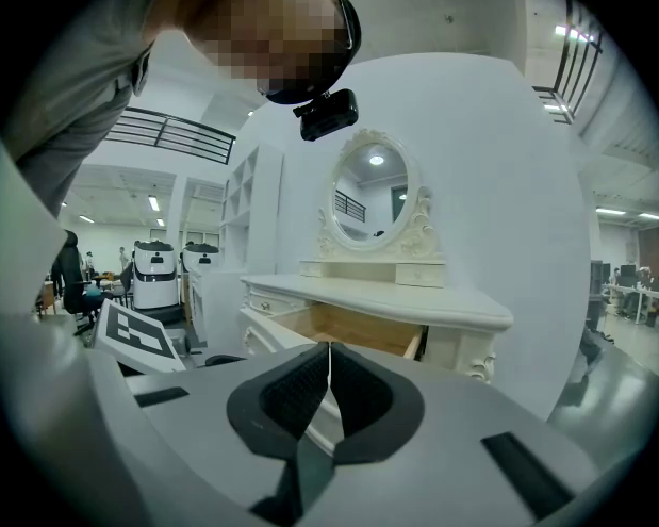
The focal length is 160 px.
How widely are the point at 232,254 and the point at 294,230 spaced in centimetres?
95.0

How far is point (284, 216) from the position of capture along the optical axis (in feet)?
4.22

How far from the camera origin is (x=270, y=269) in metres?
1.31

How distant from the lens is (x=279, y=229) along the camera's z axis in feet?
4.36

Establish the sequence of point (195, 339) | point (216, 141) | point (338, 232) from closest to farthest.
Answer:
point (338, 232) < point (195, 339) < point (216, 141)

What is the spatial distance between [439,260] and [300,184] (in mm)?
1078

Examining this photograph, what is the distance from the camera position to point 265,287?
600mm

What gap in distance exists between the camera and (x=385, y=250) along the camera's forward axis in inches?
28.46

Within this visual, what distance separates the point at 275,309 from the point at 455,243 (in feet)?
2.50

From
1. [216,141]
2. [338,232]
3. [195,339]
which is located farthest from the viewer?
[216,141]

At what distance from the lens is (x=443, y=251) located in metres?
0.58

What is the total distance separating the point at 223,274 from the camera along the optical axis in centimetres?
100.9

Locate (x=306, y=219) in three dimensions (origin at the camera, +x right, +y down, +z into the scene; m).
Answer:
(-0.167, -0.311, 1.118)

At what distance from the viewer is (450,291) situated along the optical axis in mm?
436

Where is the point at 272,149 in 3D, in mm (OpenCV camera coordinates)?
(-528, -1052, 1261)

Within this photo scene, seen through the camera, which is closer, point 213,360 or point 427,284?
point 213,360

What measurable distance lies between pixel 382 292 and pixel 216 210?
213.45 inches

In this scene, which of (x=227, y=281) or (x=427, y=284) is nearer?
(x=427, y=284)

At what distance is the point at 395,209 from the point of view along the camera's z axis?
0.72 meters

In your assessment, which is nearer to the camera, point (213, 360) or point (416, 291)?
point (213, 360)

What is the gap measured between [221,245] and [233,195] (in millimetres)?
599

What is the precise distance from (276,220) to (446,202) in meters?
1.22

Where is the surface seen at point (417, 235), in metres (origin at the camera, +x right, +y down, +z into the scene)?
(0.372, -0.117, 0.625)
